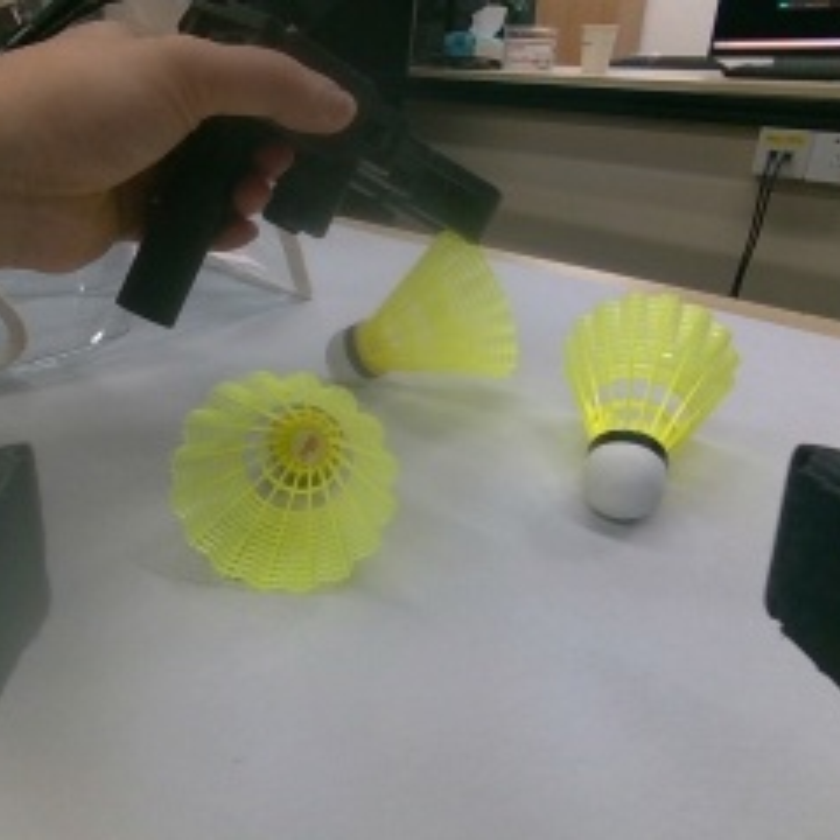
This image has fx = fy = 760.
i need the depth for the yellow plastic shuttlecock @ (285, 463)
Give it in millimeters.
259
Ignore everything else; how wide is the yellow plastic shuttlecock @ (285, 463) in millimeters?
64
